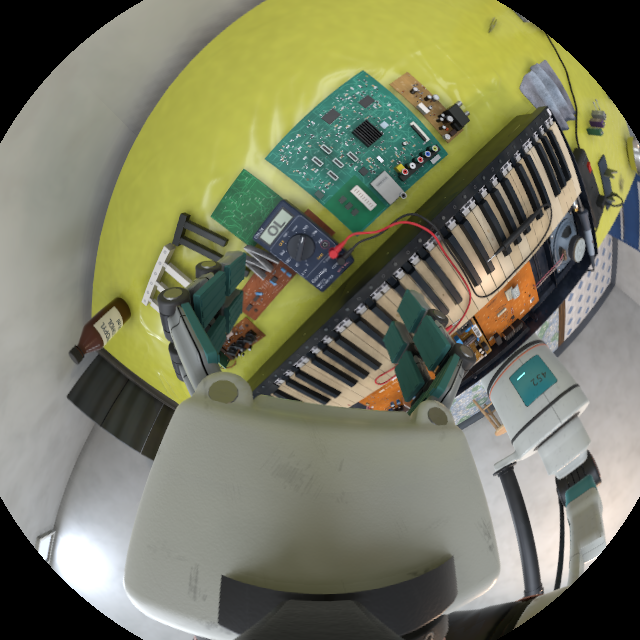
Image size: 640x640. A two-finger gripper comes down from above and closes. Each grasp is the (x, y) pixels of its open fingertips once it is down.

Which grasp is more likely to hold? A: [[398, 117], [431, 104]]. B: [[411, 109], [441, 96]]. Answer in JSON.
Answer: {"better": "B", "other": "finger_hits_object"}

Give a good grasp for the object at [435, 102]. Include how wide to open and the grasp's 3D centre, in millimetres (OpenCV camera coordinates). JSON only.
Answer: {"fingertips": [[416, 115], [442, 96]], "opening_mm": 62, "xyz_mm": [146, -285, 165]}

